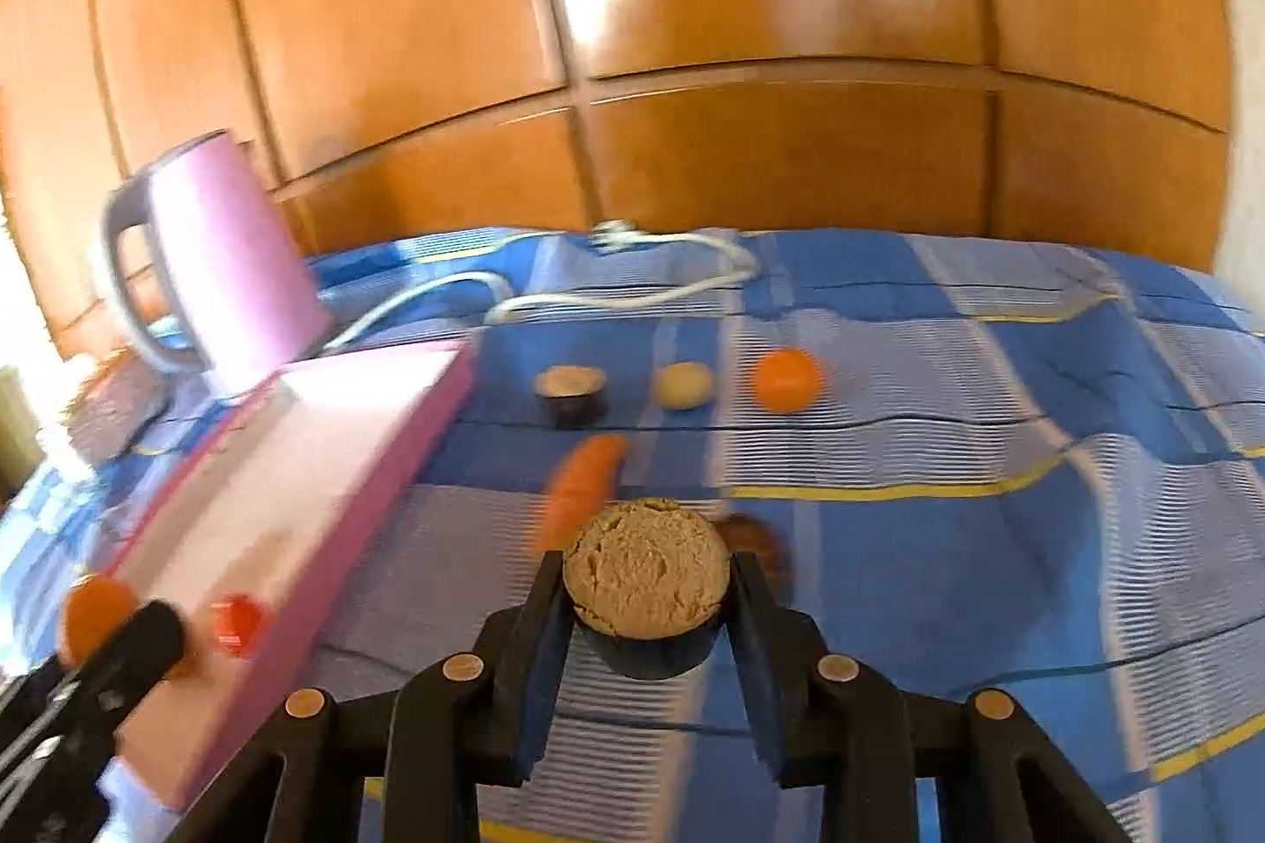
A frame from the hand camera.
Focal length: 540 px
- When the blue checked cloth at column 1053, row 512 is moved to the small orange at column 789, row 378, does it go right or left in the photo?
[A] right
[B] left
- B
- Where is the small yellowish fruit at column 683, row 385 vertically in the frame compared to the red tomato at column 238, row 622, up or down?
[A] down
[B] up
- B
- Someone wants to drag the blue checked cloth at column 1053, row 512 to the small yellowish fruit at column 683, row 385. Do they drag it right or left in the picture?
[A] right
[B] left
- B
